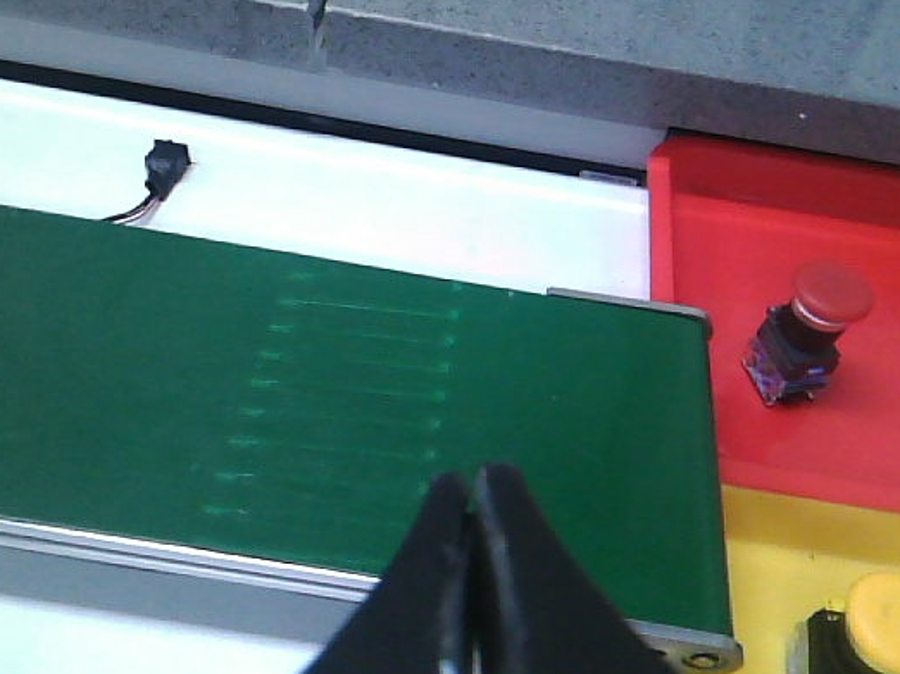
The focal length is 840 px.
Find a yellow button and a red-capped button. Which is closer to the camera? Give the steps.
Yellow button: at (899, 626), depth ≈ 29.2 cm
Red-capped button: at (835, 297), depth ≈ 39.1 cm
Compare the depths: 29.2 < 39.1
Closer: yellow button
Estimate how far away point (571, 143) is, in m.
0.540
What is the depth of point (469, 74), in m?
0.500
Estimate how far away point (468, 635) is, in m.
0.086
